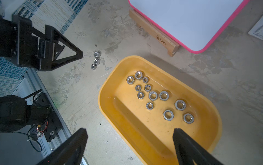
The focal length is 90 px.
Query: Operator question: is the storage box at (x=103, y=99) on the right of the gripper?
(A) No
(B) Yes
Result: (A) No
Query: Distance from the jaw tips to the storage box at (x=103, y=99) along the approach axis?
(A) 0.15 meters
(B) 0.08 meters
Result: (A) 0.15 meters
